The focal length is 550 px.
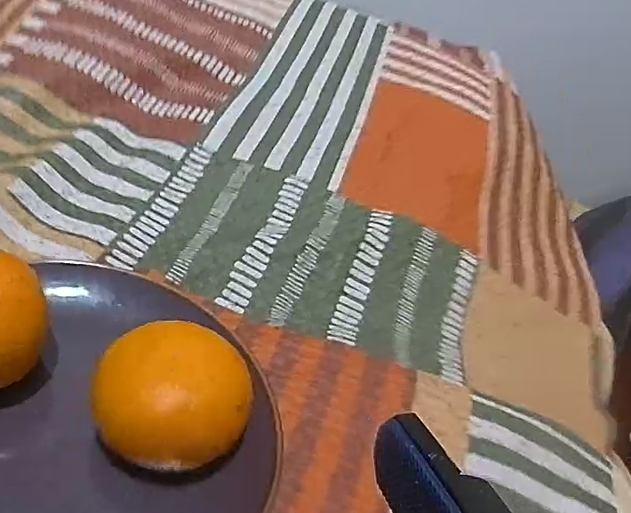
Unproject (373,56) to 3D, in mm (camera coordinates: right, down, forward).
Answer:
(67, -197, 526)

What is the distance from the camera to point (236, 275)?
321mm

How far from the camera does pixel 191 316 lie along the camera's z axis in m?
0.264

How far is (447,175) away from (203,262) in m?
0.226

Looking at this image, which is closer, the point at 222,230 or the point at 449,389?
the point at 449,389

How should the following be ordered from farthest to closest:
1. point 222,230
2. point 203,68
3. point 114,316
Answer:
point 203,68 → point 222,230 → point 114,316

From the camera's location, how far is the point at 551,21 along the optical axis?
1.130 metres

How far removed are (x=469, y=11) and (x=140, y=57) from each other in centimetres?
97.3

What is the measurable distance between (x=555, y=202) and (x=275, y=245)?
0.320 m

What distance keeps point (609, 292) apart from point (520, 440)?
1087 mm

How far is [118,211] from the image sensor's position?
12.79 inches

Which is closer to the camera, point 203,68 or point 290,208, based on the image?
point 290,208

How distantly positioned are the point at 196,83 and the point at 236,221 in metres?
0.157

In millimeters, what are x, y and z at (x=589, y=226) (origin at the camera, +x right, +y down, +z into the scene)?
(713, -78, 1281)

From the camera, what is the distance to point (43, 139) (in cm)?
35.0

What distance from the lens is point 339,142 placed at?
0.427 metres

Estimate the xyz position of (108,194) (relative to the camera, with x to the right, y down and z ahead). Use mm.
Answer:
(-131, -41, 334)

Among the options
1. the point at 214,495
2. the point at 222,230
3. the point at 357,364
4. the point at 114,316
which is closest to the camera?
the point at 214,495

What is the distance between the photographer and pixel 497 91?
22.04 inches

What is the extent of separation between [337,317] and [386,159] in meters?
0.155

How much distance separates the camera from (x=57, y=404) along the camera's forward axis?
21.7cm

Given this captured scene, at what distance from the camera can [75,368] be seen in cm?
23.1

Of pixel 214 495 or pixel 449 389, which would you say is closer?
pixel 214 495
